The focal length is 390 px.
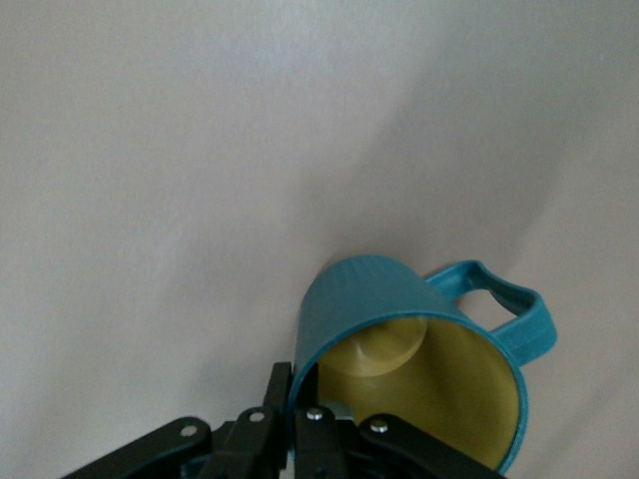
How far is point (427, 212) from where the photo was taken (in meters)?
0.21

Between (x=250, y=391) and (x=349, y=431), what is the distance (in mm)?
136

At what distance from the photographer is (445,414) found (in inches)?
6.82

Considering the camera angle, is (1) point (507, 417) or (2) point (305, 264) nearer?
(1) point (507, 417)

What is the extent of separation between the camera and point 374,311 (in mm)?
127

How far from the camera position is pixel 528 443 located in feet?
0.84

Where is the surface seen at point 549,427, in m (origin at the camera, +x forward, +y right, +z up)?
(0.252, 0.150, -0.123)

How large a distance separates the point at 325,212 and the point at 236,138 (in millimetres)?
61

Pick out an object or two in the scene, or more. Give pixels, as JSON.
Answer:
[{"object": "cup", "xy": [414, 360]}]

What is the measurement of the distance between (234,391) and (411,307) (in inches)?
6.07

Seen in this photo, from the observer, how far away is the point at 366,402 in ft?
0.65

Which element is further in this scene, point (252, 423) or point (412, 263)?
point (412, 263)

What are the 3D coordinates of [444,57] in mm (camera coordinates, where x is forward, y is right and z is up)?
(194, 62, 93)

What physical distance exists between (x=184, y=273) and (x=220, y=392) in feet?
0.26

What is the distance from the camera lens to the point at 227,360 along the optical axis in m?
0.23

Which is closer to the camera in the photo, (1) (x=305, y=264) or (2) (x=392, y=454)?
(2) (x=392, y=454)

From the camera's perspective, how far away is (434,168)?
0.21m

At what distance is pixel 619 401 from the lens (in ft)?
0.82
